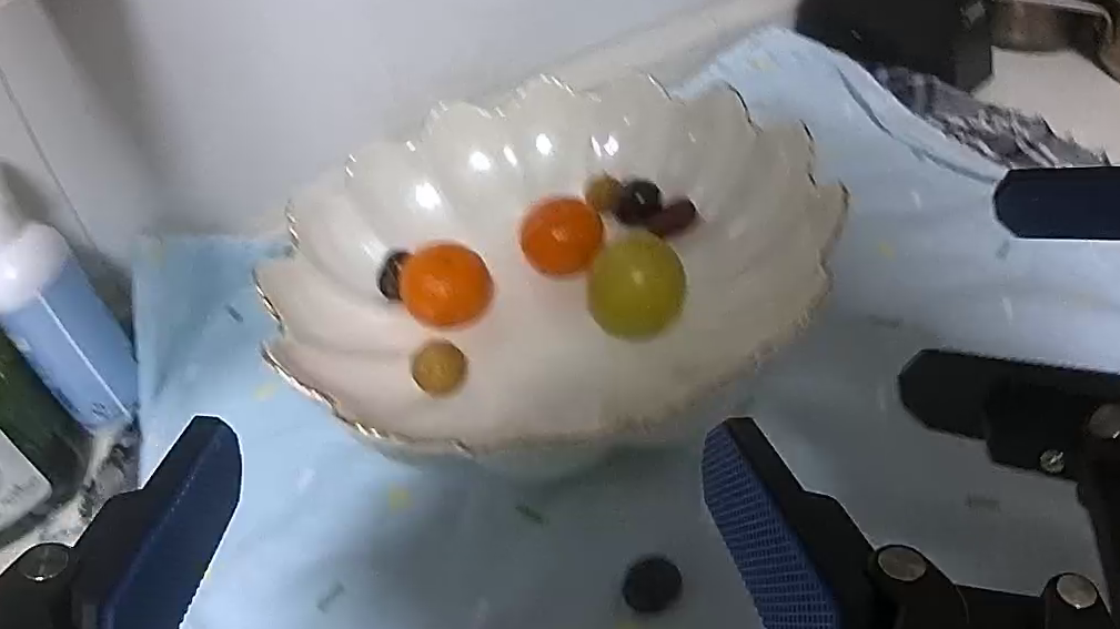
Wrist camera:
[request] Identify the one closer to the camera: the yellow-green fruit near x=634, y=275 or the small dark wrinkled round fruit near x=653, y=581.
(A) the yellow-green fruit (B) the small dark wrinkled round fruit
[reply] (B) the small dark wrinkled round fruit
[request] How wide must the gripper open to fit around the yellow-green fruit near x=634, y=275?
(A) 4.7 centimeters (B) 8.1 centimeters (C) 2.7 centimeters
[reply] (A) 4.7 centimeters
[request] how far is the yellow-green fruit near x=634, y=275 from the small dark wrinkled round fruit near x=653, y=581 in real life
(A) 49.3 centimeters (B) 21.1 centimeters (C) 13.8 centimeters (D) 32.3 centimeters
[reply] (C) 13.8 centimeters
